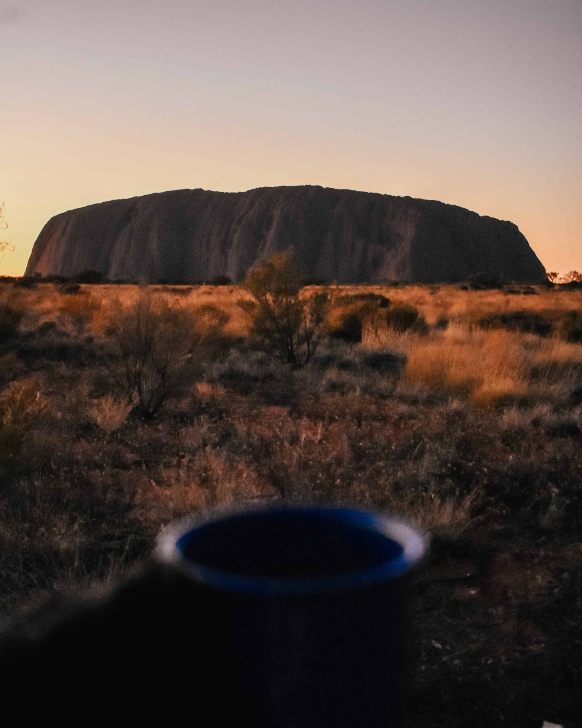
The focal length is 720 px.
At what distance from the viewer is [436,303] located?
30938 millimetres

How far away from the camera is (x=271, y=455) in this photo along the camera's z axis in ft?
22.6

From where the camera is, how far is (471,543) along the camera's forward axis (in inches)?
186

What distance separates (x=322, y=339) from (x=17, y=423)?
1194 centimetres

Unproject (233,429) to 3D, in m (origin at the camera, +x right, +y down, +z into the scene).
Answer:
(-0.65, 0.75, 8.25)

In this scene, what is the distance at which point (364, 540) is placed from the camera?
180cm

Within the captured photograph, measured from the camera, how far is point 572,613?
376 centimetres

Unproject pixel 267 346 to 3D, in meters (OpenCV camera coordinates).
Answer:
(-0.50, -0.37, 15.45)

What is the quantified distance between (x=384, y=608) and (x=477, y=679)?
1.85 m

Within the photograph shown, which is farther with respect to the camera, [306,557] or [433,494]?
[433,494]

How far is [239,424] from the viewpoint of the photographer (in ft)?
26.9

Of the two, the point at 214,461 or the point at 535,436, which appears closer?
the point at 214,461

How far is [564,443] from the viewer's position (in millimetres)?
7559

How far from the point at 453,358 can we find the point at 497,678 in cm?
891

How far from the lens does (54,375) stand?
42.6 feet

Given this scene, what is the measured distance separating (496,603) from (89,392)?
8278mm

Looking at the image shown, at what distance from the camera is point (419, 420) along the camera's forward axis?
8.70m

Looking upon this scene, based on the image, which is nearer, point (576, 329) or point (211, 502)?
point (211, 502)

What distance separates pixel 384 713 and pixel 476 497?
166 inches

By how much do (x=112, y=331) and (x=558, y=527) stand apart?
274 inches

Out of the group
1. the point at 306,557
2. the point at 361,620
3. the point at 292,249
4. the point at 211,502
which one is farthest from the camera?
the point at 292,249

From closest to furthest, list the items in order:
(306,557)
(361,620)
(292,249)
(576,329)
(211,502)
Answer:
(361,620) → (306,557) → (211,502) → (292,249) → (576,329)

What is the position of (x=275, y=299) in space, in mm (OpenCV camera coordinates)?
(-306, -1302, 14609)
